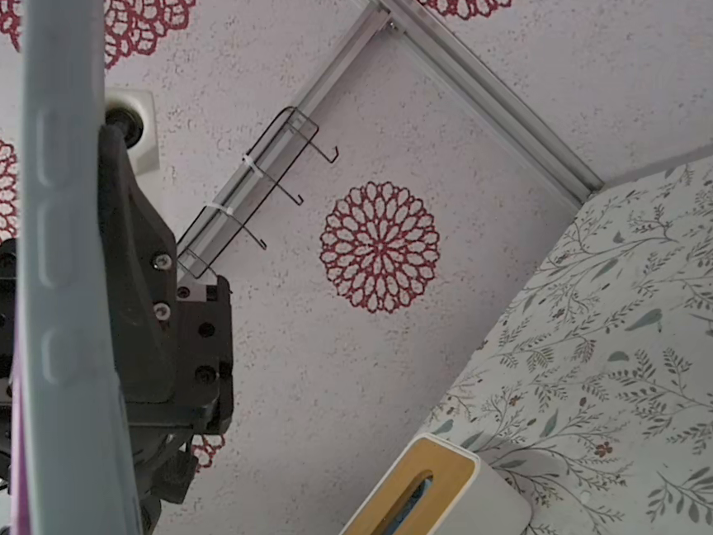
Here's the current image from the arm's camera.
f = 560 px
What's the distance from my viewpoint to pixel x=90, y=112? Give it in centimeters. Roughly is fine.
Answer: Looks like 7 centimeters.
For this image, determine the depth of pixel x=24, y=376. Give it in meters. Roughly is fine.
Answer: 0.06 meters, roughly.
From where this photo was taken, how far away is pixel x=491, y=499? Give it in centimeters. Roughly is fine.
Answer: Close to 49 centimeters.
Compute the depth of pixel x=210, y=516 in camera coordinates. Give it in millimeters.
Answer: That's 707 millimeters.
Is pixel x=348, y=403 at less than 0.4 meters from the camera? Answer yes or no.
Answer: no
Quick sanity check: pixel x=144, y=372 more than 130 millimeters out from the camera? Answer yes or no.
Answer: yes
